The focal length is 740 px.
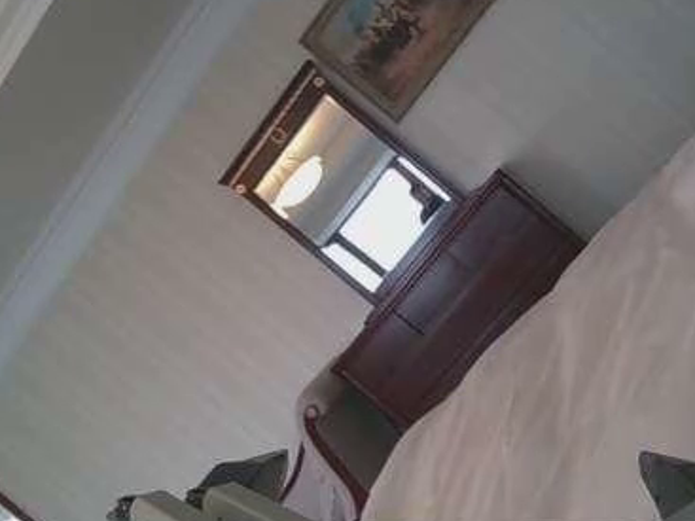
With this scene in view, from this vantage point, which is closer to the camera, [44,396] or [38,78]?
[38,78]

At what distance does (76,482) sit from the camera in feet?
13.75

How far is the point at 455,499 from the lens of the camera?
3.124 feet

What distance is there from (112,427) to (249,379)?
0.83m

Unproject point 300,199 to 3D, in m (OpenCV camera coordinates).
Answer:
(-0.218, -0.286, 3.638)

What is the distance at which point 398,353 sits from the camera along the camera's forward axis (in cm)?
316.8

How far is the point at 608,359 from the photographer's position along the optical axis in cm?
83.9

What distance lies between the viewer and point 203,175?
375.1 cm

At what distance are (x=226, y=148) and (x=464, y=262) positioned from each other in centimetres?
136.7

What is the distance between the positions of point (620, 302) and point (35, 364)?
3.79 meters

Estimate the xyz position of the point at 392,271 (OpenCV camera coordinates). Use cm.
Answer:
(22.4, 5.9, 356.4)

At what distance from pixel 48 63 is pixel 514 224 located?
189.5 cm

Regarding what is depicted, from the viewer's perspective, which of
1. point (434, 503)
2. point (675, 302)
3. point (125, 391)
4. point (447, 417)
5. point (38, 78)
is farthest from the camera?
point (125, 391)

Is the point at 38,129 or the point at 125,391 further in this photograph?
the point at 125,391

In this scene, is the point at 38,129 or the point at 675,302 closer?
the point at 675,302

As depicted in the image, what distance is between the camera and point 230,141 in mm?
3691

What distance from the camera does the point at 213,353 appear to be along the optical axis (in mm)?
3888

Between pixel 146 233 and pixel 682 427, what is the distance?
139.89 inches

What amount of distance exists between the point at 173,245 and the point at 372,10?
1.50 m

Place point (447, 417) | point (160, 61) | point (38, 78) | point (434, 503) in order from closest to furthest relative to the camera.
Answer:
point (434, 503)
point (447, 417)
point (38, 78)
point (160, 61)

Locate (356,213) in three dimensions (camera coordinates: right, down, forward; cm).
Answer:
(5.3, -22.1, 358.5)

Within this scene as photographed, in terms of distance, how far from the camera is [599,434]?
0.69 meters

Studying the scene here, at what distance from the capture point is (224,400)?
391.4cm
